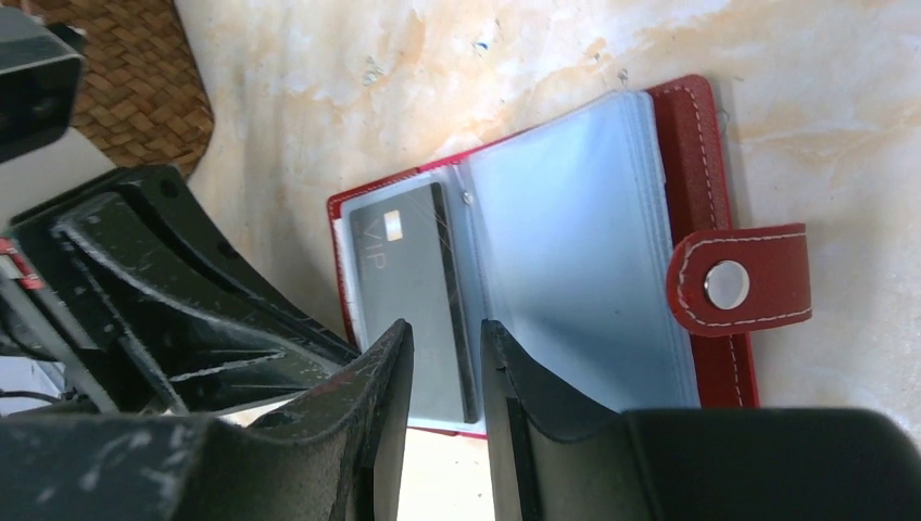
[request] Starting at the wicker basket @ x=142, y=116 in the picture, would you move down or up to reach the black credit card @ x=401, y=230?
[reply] down
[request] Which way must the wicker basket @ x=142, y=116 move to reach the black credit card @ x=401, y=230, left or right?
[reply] right
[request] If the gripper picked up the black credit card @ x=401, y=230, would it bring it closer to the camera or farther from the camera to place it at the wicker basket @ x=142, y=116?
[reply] farther
